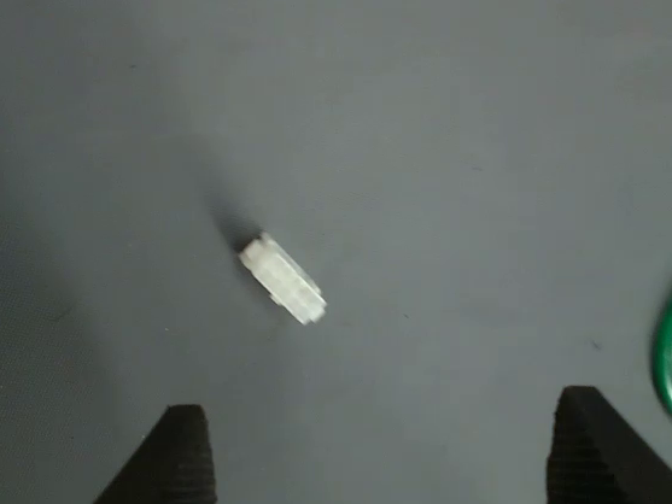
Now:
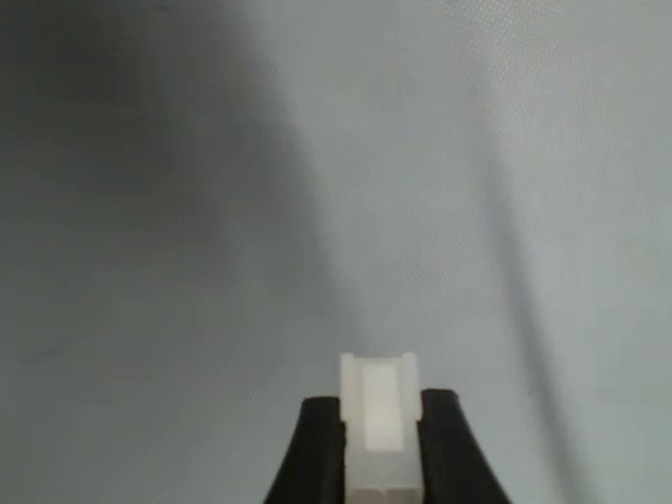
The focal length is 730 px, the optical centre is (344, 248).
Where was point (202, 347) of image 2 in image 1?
[173, 302]
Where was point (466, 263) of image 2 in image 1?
[350, 221]
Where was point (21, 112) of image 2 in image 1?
[44, 136]
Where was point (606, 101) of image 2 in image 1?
[419, 104]
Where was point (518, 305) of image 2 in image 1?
[389, 250]
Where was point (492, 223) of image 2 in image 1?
[363, 191]
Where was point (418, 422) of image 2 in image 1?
moved
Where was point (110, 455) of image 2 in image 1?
[108, 399]
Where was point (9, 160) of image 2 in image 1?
[35, 170]
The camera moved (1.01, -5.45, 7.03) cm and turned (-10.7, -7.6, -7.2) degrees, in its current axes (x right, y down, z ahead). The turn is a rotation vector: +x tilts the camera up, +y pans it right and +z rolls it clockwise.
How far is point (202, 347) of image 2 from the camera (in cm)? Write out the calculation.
Same point in image 1: (173, 302)
Lens distortion: small
Without the rotation = (173, 302) rotated by (10.7, 7.6, 7.2) degrees = (275, 150)
Disparity in y = 150 - 347 = -197 px
Pixels from centre = 150 - 248 = -98 px
Depth = (focal length * move down - pixels from centre * move ahead) / disparity = (730 * (-5.45) - (-98) * 7.03) / (-197) = (-3978.5 - (-688.94)) / (-197) = -3289.56 / (-197) = 16.7 cm
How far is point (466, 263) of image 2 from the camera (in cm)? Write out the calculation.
Same point in image 1: (350, 221)
Lens distortion: small
Without the rotation = (350, 221) rotated by (10.7, 7.6, 7.2) degrees = (461, 88)
Disparity in y = 88 - 263 = -175 px
Pixels from centre = 88 - 248 = -160 px
Depth = (focal length * move down - pixels from centre * move ahead) / disparity = (730 * (-5.45) - (-160) * 7.03) / (-175) = (-3978.5 - (-1124.8)) / (-175) = -2853.7 / (-175) = 16.3 cm
